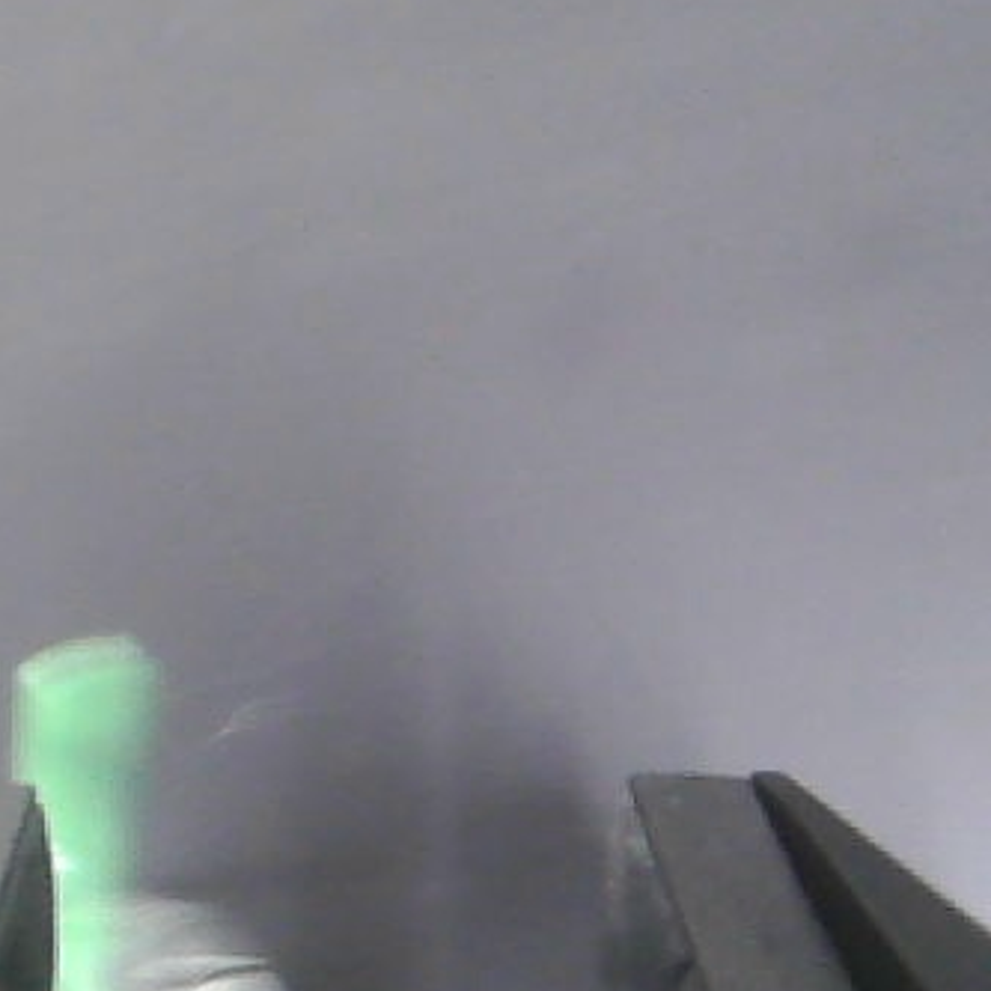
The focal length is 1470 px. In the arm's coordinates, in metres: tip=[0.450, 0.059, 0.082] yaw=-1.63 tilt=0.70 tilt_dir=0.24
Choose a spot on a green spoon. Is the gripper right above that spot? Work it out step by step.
Green spoon: at (84, 754)
Where the gripper would land: (465, 893)
Error right in the picture ≈ -0.057 m
Error up in the picture ≈ 0.021 m
Picture right, in the arm's axes = (cos(yaw), sin(yaw)) = (cos(-1.63), sin(-1.63)) = (-0.059, -0.998)
Picture up, in the arm's axes = (-sin(yaw), cos(yaw)) = (0.998, -0.059)
Move = error right × picture right + error up × picture up = -0.057 × (-0.059, -0.998) + 0.021 × (0.998, -0.059) = (0.024, 0.056) m
New position = tip + move = (0.450, 0.059) + (0.024, 0.056) = (0.474, 0.115) m
Length of the move = √(0.024² + 0.056²) = 0.061 m
Lined up (within 0.02 m)? 0.061 ≥ 0.02, so no
